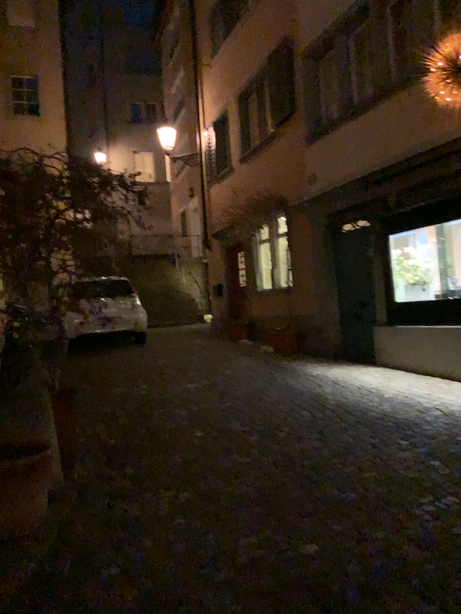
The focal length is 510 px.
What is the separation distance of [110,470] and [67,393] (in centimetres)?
66

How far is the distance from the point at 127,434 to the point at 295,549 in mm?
2553

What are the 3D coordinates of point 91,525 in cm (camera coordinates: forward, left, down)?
(292, 79, 129)

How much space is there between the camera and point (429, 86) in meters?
4.60

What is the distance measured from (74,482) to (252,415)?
194 centimetres

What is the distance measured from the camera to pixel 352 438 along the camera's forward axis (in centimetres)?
410

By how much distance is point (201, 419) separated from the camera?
4.97 m

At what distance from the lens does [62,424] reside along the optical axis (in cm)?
373

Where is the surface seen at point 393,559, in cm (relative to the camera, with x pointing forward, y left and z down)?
(237, -76, 120)

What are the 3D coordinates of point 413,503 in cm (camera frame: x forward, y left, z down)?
(288, -103, 115)

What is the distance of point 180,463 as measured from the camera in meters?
3.88

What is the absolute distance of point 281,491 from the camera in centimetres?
321

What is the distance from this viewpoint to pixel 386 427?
4309 mm

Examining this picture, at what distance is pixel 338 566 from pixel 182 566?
0.74 meters

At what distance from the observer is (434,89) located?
4.55 metres

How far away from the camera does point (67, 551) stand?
263 centimetres
